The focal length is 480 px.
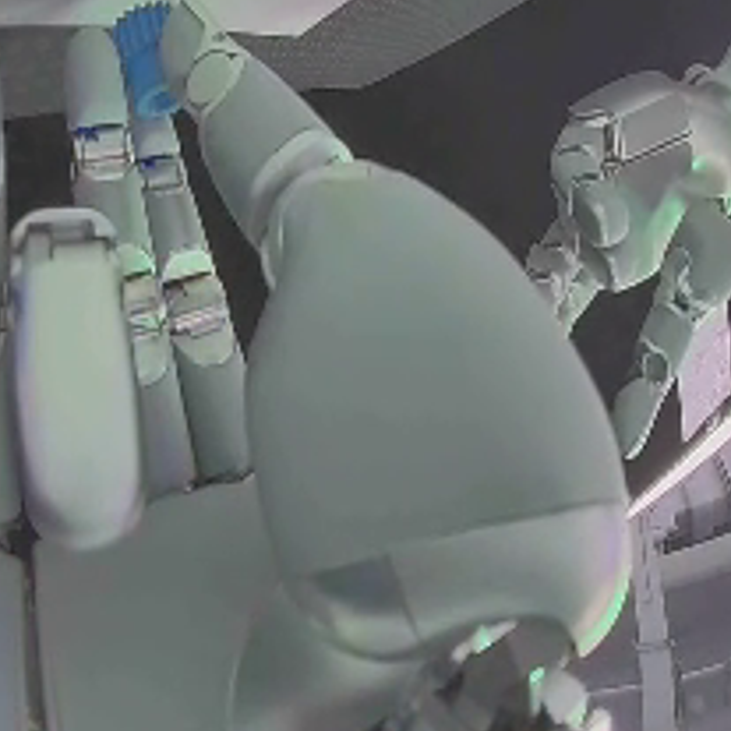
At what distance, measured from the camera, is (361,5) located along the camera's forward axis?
26.5cm

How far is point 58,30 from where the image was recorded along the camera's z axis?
11.9 centimetres

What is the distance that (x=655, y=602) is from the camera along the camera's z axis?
224.2 centimetres

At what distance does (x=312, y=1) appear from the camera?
0.713 ft

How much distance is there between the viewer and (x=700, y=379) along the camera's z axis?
108.2cm

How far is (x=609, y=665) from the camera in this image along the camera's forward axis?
2.32 meters

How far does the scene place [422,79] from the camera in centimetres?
80.2
